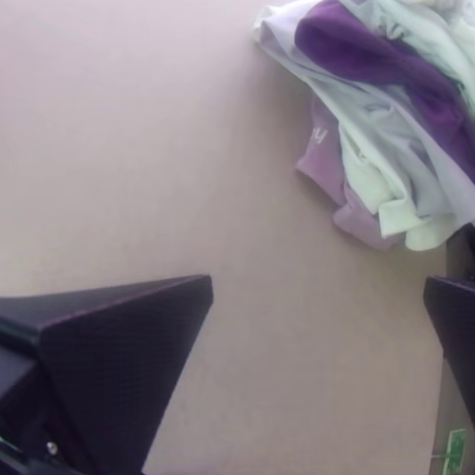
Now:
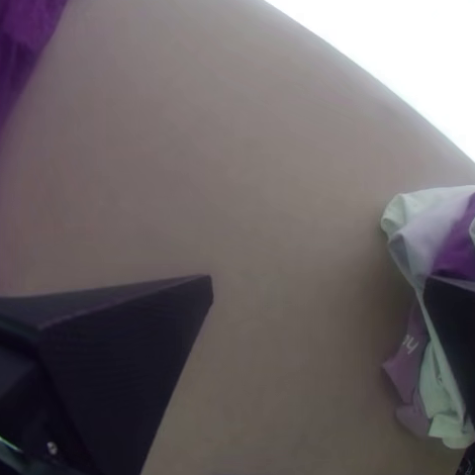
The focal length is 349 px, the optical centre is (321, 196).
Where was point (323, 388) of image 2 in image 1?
[234, 203]
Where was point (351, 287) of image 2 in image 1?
[236, 96]
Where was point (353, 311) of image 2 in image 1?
[244, 118]
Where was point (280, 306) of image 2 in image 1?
[163, 129]
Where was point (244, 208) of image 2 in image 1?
[112, 58]
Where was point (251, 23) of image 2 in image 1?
out of view
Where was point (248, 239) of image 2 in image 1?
[119, 80]
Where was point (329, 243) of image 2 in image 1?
[203, 63]
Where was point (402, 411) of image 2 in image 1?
[339, 215]
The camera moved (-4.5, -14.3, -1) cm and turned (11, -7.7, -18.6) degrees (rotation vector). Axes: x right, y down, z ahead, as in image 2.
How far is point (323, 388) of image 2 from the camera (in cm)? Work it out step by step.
In image 1: (234, 203)
Lens distortion: too large to triangulate
Depth: about 30.0 cm
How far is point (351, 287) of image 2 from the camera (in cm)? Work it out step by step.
In image 1: (236, 96)
Lens distortion: too large to triangulate
Depth: about 35.3 cm
